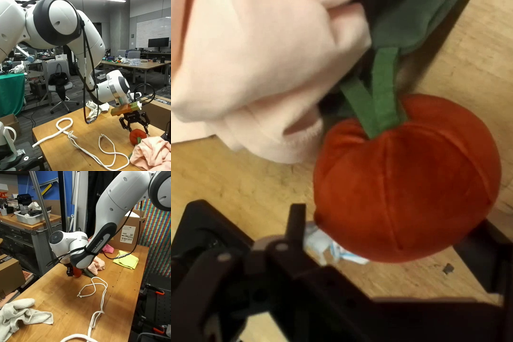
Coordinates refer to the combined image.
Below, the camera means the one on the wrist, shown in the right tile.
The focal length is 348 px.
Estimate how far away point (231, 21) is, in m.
0.12
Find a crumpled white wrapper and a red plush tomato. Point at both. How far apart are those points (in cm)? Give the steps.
Crumpled white wrapper: at (320, 244), depth ≈ 22.3 cm
Red plush tomato: at (405, 190), depth ≈ 11.9 cm
Gap in the image plane ≈ 4.9 cm
Depth gap = 22.3 - 11.9 = 10.4 cm
Distance = √(gap in the image plane² + depth gap²) = √(4.9² + 10.4²) = 11.5 cm
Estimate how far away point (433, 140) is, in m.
0.12
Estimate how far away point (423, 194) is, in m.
0.12
